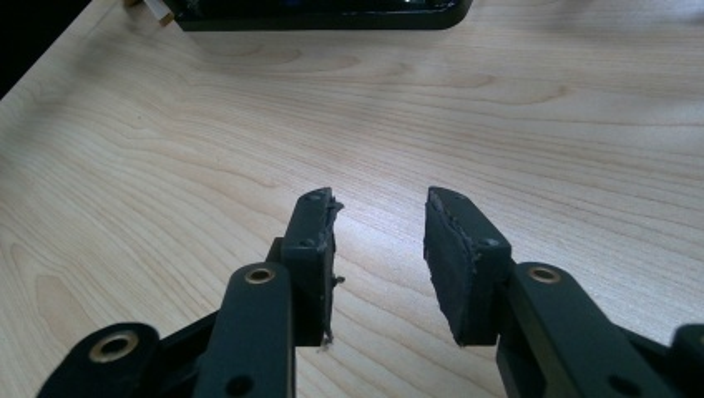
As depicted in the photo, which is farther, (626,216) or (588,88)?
(588,88)

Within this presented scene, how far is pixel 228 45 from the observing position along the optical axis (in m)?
0.29

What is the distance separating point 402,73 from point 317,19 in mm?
86

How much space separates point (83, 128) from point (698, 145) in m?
0.42

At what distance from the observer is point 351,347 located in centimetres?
14.9

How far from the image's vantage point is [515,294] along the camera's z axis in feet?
0.23

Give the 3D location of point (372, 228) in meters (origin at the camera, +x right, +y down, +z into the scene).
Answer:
(0.010, 0.014, 0.169)

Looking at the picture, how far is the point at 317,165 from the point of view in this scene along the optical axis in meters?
0.20

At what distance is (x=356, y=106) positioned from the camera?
0.683ft

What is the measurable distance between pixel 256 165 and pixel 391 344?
13.1 cm

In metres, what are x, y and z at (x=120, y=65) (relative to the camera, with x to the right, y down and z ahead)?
(-0.231, -0.133, 0.358)

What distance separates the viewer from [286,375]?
0.162ft

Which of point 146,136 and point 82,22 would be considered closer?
point 146,136

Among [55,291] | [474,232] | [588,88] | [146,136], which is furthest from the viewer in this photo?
[146,136]

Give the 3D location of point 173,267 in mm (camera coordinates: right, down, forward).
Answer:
(-102, 40, 207)

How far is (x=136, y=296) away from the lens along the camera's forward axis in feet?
0.68

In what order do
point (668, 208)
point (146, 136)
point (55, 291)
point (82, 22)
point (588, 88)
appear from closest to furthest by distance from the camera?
point (668, 208) < point (588, 88) < point (55, 291) < point (146, 136) < point (82, 22)

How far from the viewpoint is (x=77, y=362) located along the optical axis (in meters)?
0.05

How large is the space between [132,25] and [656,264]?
48.5 centimetres

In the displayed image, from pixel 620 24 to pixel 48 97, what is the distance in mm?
510

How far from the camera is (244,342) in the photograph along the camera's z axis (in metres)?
0.06

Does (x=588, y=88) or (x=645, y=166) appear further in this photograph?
(x=588, y=88)

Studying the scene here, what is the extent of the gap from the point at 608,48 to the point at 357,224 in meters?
0.14
